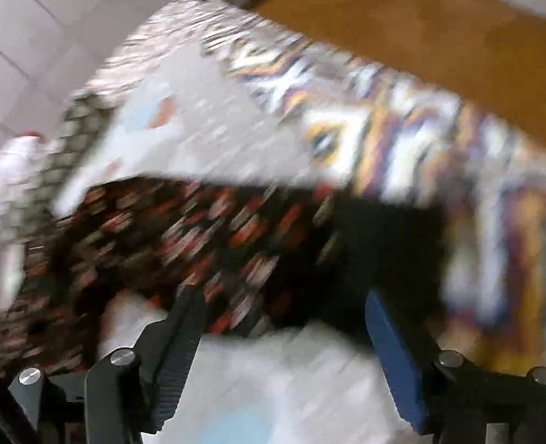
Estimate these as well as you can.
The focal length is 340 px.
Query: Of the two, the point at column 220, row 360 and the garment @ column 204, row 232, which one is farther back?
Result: The garment @ column 204, row 232
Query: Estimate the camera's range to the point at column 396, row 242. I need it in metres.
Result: 0.189m
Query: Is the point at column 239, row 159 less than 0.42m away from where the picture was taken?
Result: Yes
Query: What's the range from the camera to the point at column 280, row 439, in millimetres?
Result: 185mm
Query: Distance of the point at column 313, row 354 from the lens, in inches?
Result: 8.0in
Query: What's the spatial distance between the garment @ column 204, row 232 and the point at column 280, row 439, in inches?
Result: 7.3in
